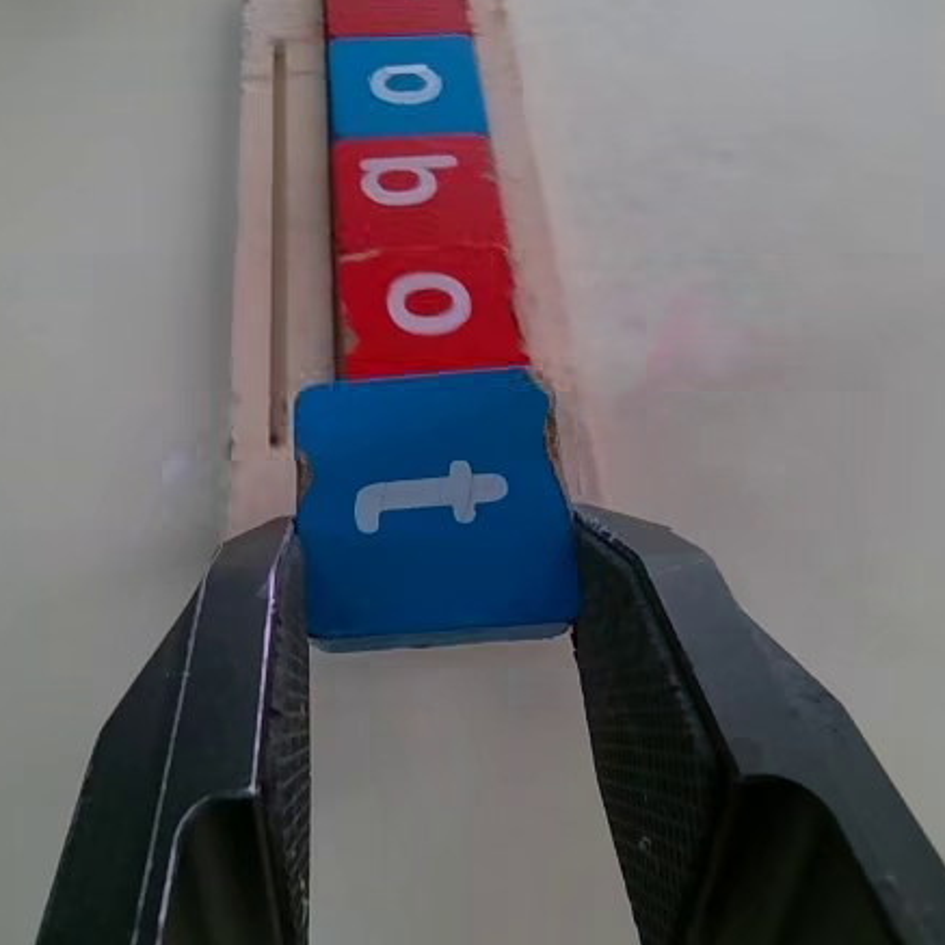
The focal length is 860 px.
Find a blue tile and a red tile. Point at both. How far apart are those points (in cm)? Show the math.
Blue tile: pixel (396, 85), depth ≈ 17.5 cm
Red tile: pixel (366, 7), depth ≈ 18.7 cm
Difference across the image ≈ 2.4 cm
Depth difference = 18.7 - 17.5 = 1.2 cm
Total distance = √(difference across the image² + depth difference²) = √(2.4² + 1.2²) = 2.7 cm
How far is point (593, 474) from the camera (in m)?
0.14
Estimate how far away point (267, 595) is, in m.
0.08
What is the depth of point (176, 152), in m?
0.18
